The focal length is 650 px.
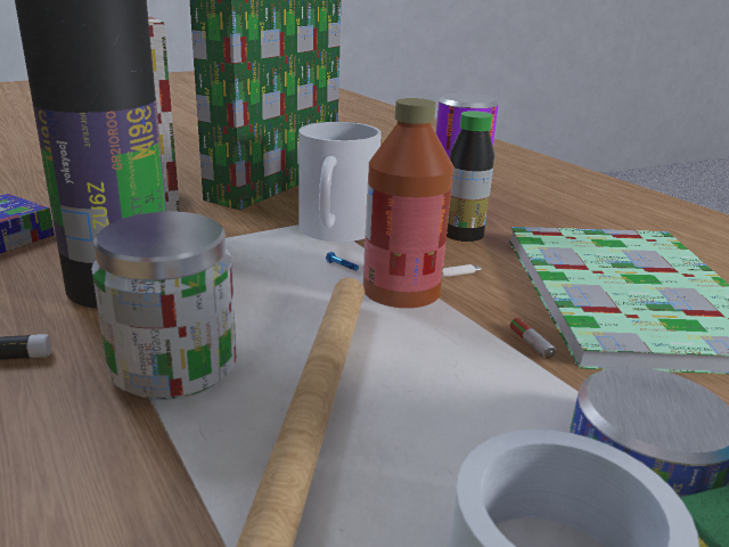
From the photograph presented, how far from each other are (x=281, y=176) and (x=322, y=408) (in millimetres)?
458

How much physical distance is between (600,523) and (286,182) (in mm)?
566

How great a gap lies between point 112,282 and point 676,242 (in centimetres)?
53.1

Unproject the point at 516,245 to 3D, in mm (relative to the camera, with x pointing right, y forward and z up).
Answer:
(150, 654, 28)

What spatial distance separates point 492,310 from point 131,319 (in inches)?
11.54

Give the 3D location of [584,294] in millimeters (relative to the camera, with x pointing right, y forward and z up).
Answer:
(179, 539, -17)

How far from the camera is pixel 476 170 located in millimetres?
640

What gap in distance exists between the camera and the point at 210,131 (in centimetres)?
70.8

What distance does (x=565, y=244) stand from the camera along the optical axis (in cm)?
63.4

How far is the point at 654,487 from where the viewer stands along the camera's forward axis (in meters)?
0.293

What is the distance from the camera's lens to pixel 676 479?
0.338 meters

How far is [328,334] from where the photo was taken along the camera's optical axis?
44.0 centimetres

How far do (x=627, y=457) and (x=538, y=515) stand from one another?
5.7 centimetres

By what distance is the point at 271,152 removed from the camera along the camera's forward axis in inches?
29.57

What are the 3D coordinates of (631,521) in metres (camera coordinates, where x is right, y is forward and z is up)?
(0.122, 0.305, -0.113)

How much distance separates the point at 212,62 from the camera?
67.2 cm

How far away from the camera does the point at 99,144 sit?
45.3cm

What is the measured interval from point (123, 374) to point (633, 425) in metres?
0.297
